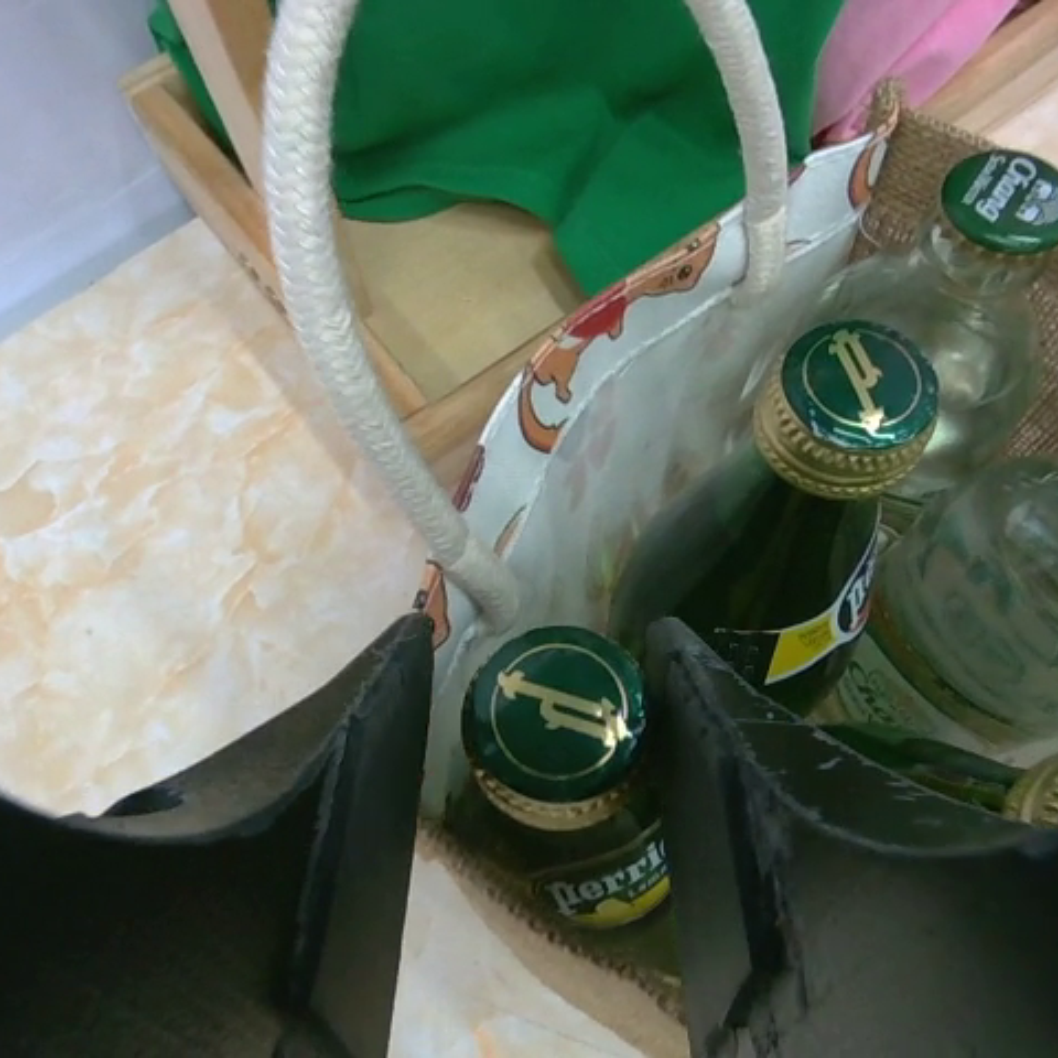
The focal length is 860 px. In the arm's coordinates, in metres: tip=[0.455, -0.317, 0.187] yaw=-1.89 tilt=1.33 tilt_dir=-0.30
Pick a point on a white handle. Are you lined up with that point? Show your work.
White handle: at (309, 34)
Spot straight below the gripper: (580, 796)
Gap right in the picture: about -0.022 m
Gap up in the picture: about 0.052 m
Picture right, in the arm's axes = (cos(yaw), sin(yaw)) = (cos(-1.89), sin(-1.89)) = (-0.314, -0.949)
Picture up, in the arm's axes = (-sin(yaw), cos(yaw)) = (0.949, -0.314)
Move = gap right * picture right + gap up * picture up = -0.022 * (-0.314, -0.949) + 0.052 * (0.949, -0.314) = (0.056, 0.005) m
Target = tip + move = (0.455, -0.317) + (0.056, 0.005) = (0.511, -0.312) m
Length of the move = sqrt(0.056^2 + 0.005^2) = 0.056 m
Lined up (within 0.02 m)? 0.056 >= 0.02, so no
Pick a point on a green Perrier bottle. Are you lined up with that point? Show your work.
Green Perrier bottle: at (558, 805)
Spot straight below the gripper: (580, 796)
Gap right in the picture: about 0.005 m (measured parallel to the ground, though from here the point appears left of the landing spot)
Gap up in the picture: about -0.031 m
Picture right, in the arm's axes = (cos(yaw), sin(yaw)) = (cos(-1.89), sin(-1.89)) = (-0.314, -0.949)
Picture up, in the arm's axes = (-sin(yaw), cos(yaw)) = (0.949, -0.314)
Move = gap right * picture right + gap up * picture up = 0.005 * (-0.314, -0.949) + (-0.031) * (0.949, -0.314) = (-0.031, 0.005) m
Target = tip + move = (0.455, -0.317) + (-0.031, 0.005) = (0.424, -0.312) m
Length of the move = sqrt((-0.031)^2 + 0.005^2) = 0.031 m
Lined up (within 0.02 m)? 0.031 >= 0.02, so no
